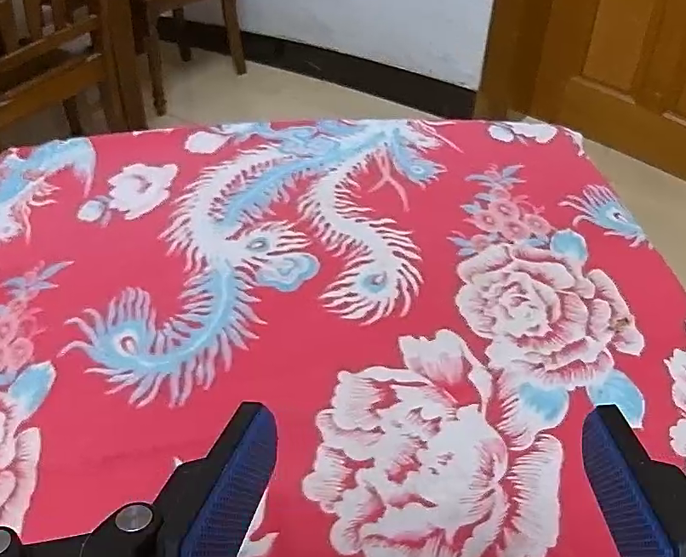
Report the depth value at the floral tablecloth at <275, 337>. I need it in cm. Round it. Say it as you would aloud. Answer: twenty-nine centimetres
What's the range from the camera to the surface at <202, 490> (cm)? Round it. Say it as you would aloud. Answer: nine centimetres
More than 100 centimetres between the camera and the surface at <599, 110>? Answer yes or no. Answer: yes
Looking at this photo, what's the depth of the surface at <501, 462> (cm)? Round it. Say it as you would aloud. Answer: twenty-three centimetres
